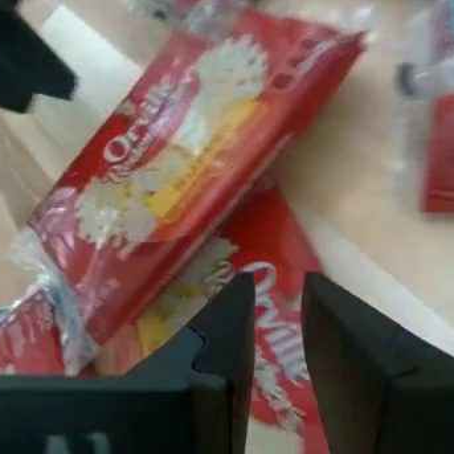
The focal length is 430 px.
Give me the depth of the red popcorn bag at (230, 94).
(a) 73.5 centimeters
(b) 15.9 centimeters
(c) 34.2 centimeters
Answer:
(b) 15.9 centimeters
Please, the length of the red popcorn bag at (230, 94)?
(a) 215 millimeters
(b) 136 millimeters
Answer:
(b) 136 millimeters
